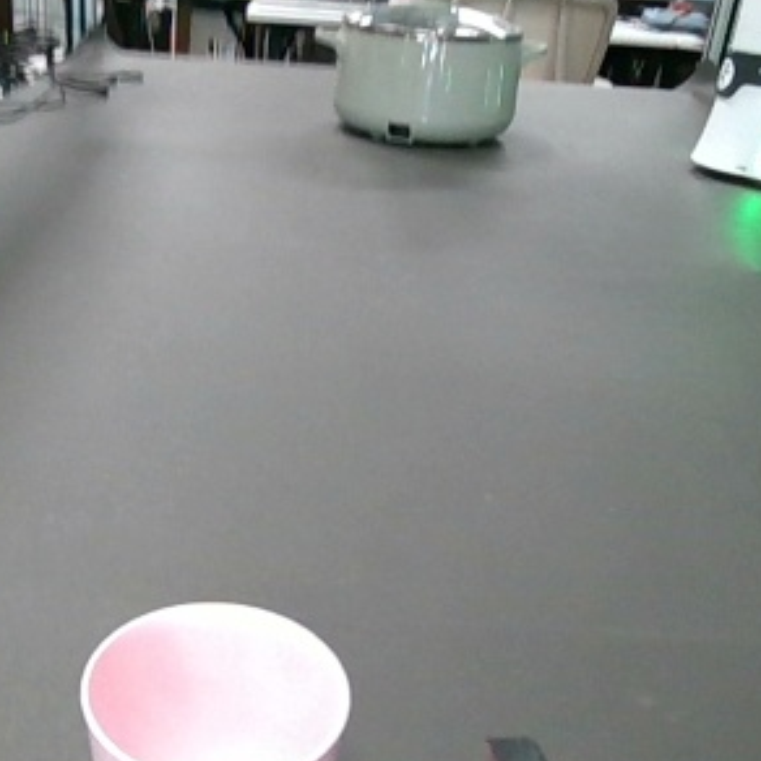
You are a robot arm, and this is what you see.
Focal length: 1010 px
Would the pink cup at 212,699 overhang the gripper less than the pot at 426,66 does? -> yes
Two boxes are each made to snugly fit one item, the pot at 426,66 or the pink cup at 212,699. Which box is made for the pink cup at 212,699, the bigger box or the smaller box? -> the smaller box
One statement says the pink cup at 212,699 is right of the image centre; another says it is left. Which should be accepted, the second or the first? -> the second
